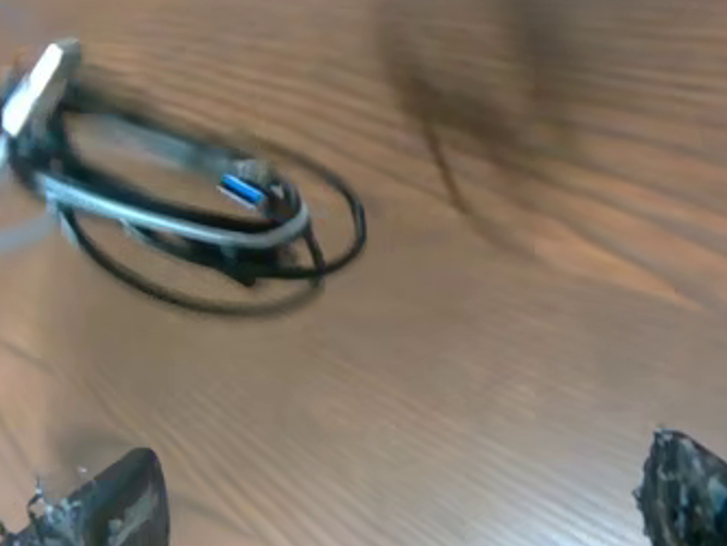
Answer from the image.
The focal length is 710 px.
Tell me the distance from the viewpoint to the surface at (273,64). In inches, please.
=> 18.1 inches.
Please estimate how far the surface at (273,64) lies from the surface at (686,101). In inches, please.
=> 10.6 inches.
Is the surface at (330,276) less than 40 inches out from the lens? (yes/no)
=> Yes.
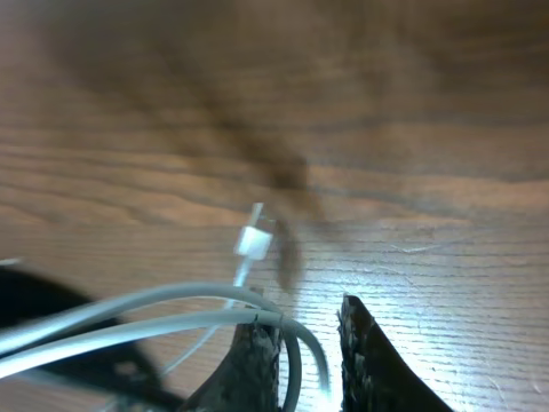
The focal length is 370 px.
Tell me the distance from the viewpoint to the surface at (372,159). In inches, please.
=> 7.5 inches.
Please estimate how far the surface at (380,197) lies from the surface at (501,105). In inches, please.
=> 2.8 inches.
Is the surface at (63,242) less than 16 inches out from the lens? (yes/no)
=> Yes.
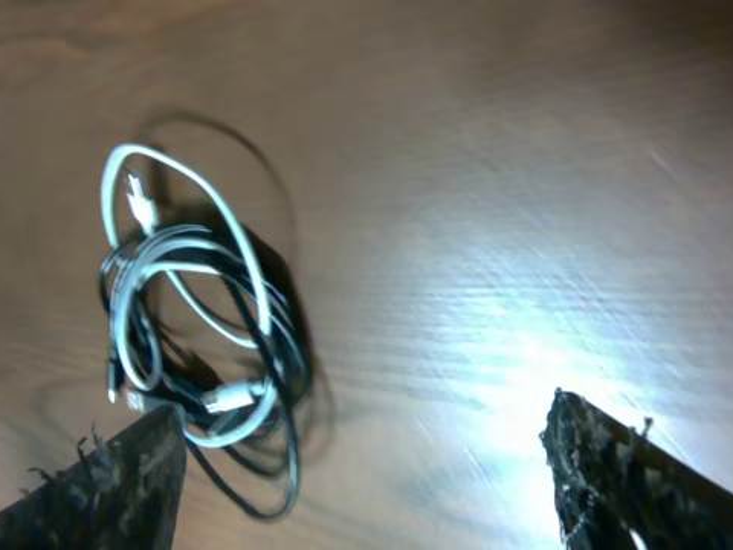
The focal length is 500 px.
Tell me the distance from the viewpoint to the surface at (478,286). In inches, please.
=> 7.2 inches.
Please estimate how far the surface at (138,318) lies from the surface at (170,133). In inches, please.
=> 3.9 inches.
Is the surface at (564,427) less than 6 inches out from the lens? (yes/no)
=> Yes.
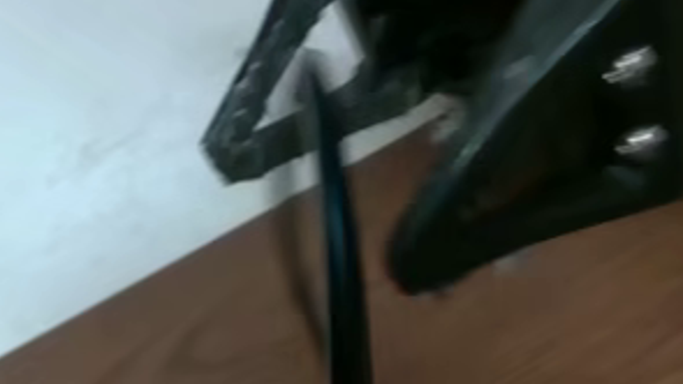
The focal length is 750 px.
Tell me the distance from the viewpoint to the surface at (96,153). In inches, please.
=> 23.0 inches.
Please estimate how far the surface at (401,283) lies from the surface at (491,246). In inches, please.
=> 0.9 inches.
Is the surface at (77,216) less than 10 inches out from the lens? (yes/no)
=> No.
